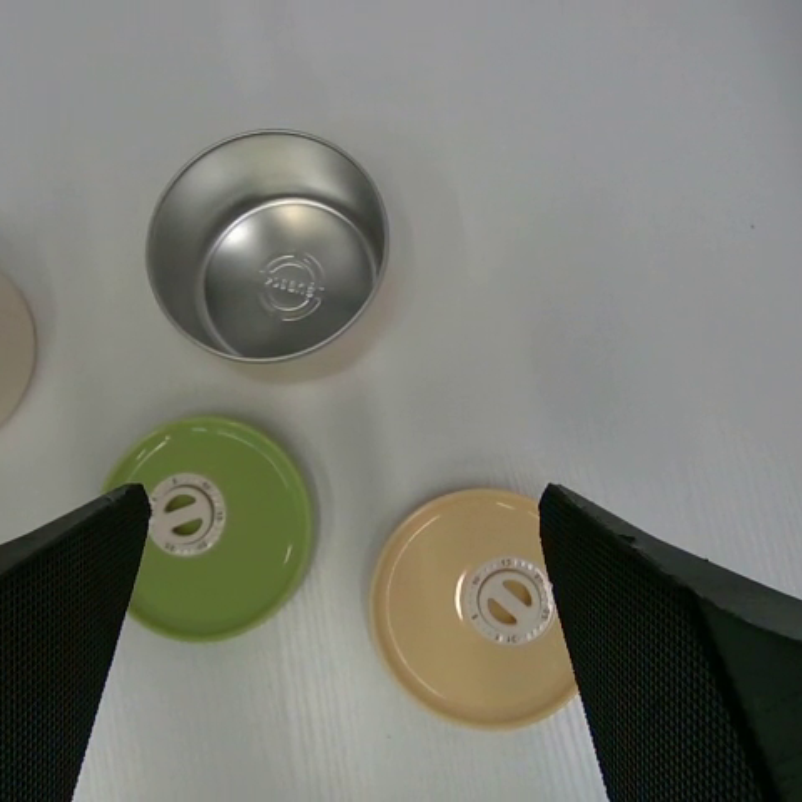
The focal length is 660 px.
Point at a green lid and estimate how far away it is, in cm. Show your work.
Pixel: (226, 555)
Edges: (192, 418), (236, 634)
Size in the image = sqrt((236 - 192)**2 + (634 - 418)**2) = 220 px
Actual size ~ 11.3 cm
Depth = focal length * actual size / size in the image = 660 * 11.3 / 220 = 33.9 cm
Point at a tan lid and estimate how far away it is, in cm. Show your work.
Pixel: (466, 634)
Edges: (439, 498), (489, 726)
Size in the image = sqrt((489 - 439)**2 + (726 - 498)**2) = 233 px
Actual size ~ 11.3 cm
Depth = focal length * actual size / size in the image = 660 * 11.3 / 233 = 32.0 cm
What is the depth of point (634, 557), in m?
0.102
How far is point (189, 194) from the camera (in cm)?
32.6
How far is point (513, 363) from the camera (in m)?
0.348
